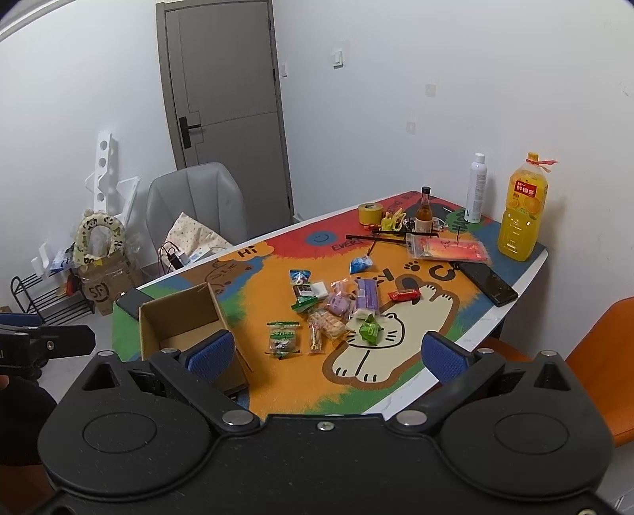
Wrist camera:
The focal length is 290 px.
| distance the small brown bottle seen at (x=424, y=214) to the red packet seen at (x=449, y=249) | 143mm |
| the spot at pixel (x=474, y=59) → the green-and-white packet seen at (x=282, y=338) length | 1053mm |
| foreground pick, the green-and-white packet seen at (x=282, y=338) vs the red packet seen at (x=449, y=249) | the green-and-white packet |
| depth reading for the purple bar seen at (x=366, y=295) | 604mm |
| Distance (the orange juice bottle seen at (x=522, y=210), the purple bar seen at (x=366, y=295)) | 476mm |
| camera depth of the green pyramid packet seen at (x=369, y=330) | 522mm |
